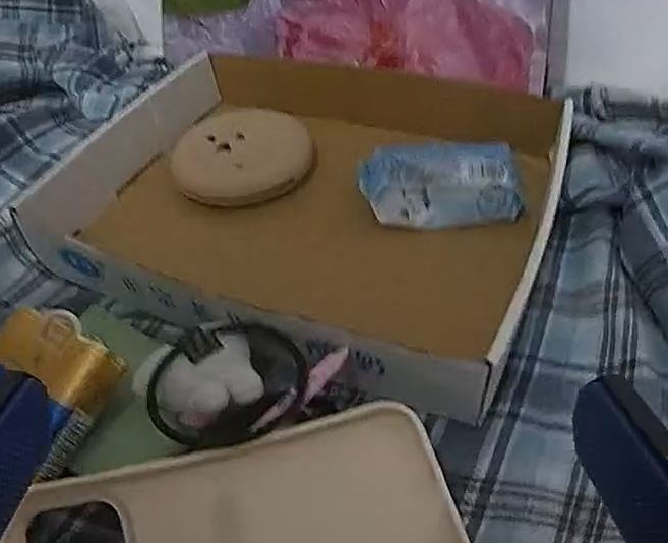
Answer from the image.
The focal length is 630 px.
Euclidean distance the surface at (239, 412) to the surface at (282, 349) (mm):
33
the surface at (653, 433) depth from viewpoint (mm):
88
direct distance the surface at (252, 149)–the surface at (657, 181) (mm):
216
